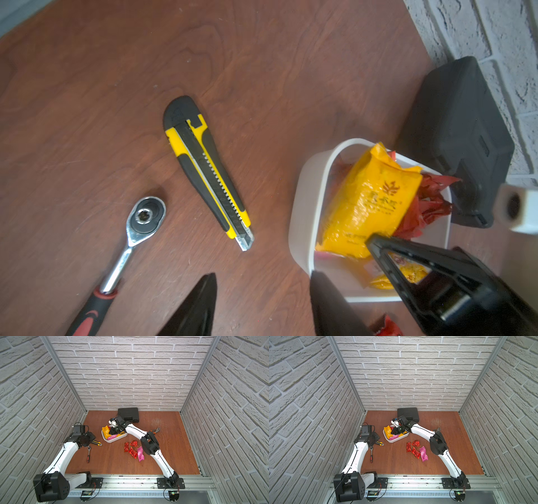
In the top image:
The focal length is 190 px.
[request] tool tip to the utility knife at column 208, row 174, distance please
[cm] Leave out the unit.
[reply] 12.3
